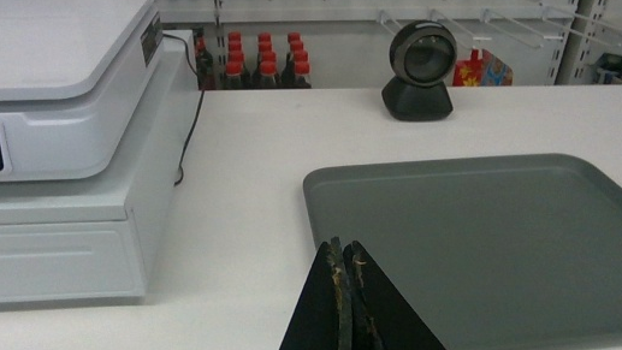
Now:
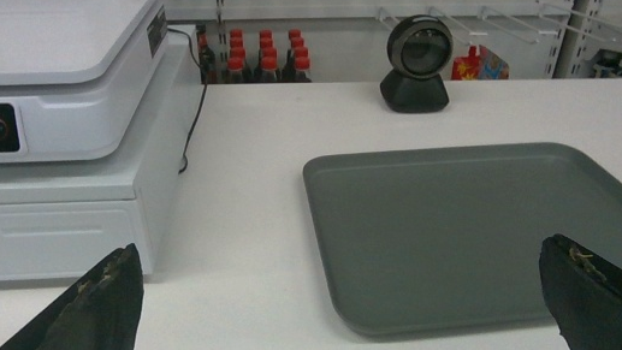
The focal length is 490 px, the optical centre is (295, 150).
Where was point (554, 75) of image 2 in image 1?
[556, 79]
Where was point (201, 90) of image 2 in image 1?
[198, 97]
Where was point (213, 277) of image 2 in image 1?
[209, 298]
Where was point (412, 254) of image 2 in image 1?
[415, 273]
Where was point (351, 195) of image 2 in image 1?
[353, 209]
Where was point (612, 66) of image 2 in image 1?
[616, 70]
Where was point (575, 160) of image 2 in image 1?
[583, 172]
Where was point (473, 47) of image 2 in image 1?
[475, 50]
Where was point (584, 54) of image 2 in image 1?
[587, 58]
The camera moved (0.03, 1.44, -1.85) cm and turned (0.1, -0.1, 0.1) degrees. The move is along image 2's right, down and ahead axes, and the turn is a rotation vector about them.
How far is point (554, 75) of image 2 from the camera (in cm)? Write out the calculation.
Same point in image 1: (556, 79)
Lens distortion: small
Without the rotation = (556, 79) rotated by (-0.1, 0.1, -0.1) degrees = (557, 79)
Shift in y = 79 - 75 = 4 px, too small to triangulate
Estimated depth ≈ 132.9 cm
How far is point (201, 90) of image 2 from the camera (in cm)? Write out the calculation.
Same point in image 1: (198, 97)
Lens distortion: small
Without the rotation = (198, 97) rotated by (-0.1, 0.1, -0.1) degrees = (199, 98)
Shift in y = 98 - 90 = 8 px, too small to triangulate
Estimated depth ≈ 73.6 cm
